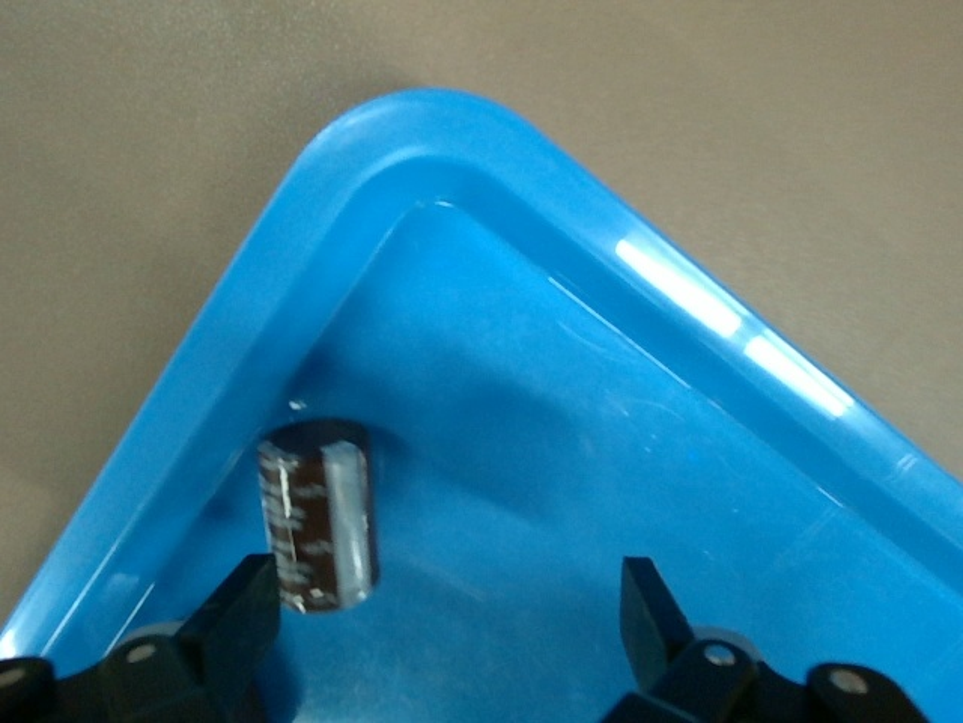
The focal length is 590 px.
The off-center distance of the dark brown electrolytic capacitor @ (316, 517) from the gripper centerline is 3.2 cm left.
